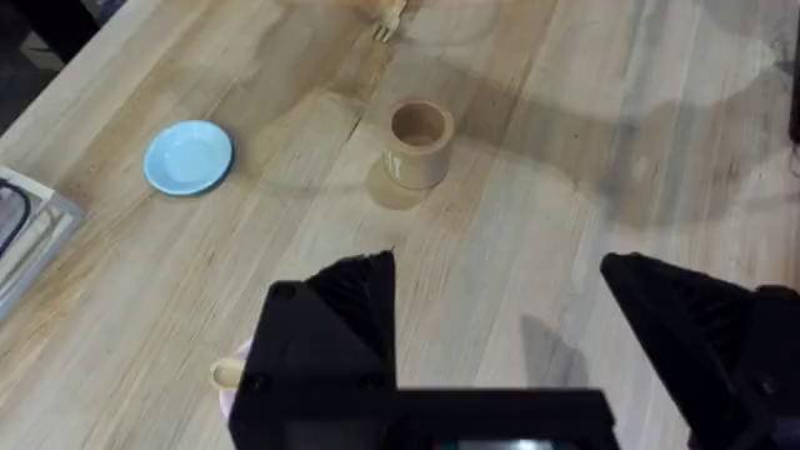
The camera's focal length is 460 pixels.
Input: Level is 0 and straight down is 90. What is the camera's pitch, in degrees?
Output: 65
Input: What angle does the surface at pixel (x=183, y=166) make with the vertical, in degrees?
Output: 90
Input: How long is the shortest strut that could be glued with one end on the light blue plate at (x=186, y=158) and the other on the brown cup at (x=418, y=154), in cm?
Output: 14.2
